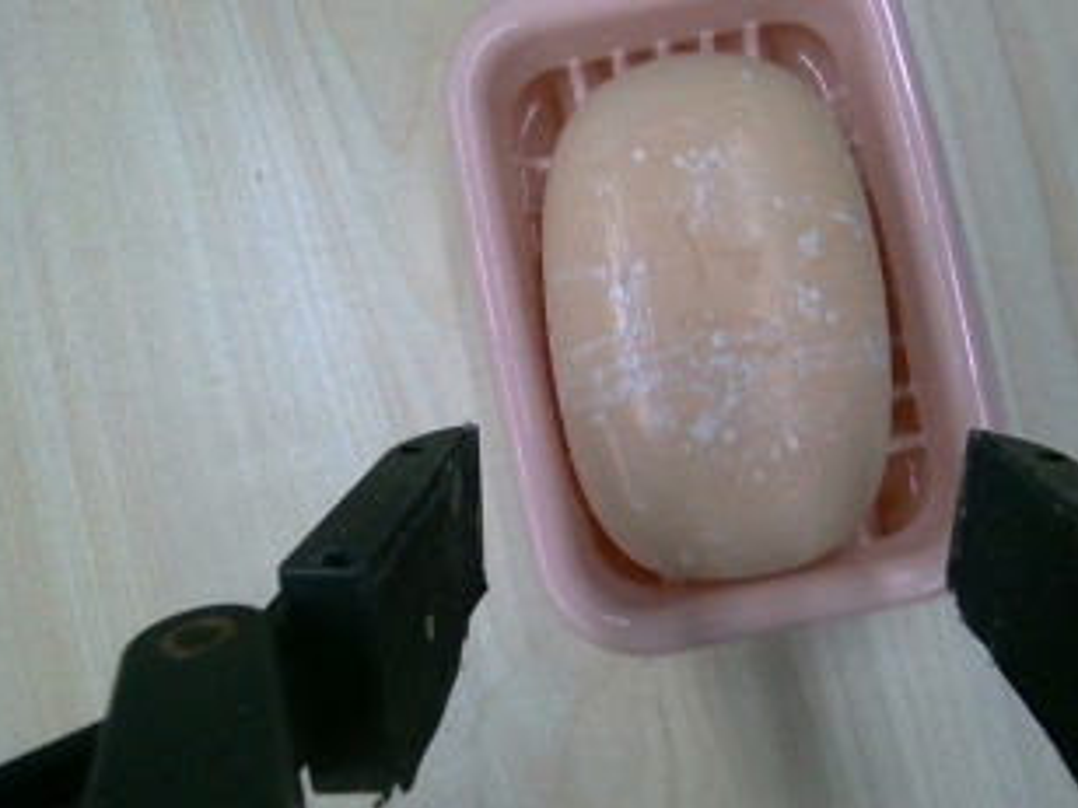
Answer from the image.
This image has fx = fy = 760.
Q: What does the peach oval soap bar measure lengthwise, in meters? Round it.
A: It's 0.09 m long.
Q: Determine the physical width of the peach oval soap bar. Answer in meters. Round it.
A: Around 0.06 m across.
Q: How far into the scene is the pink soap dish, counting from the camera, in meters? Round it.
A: Around 0.14 m.
